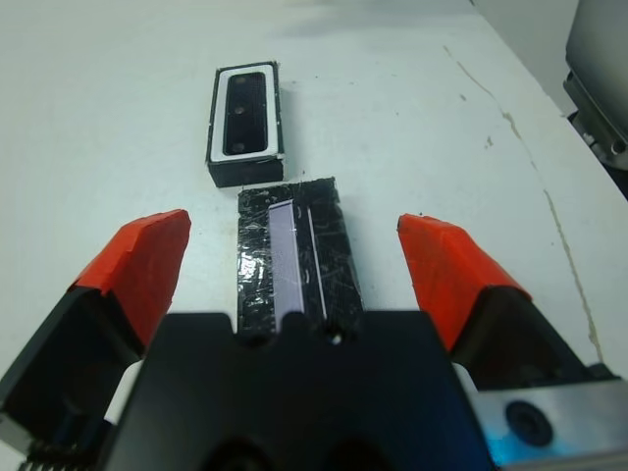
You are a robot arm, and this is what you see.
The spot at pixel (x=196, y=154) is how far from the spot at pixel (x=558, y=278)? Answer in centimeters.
23.6cm
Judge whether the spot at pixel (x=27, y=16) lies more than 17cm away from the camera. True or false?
True
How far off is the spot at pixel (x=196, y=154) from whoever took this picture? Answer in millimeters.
223mm
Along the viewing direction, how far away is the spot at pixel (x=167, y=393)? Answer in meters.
0.047m
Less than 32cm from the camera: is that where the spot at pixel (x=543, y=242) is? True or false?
True
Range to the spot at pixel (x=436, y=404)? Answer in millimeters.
45mm
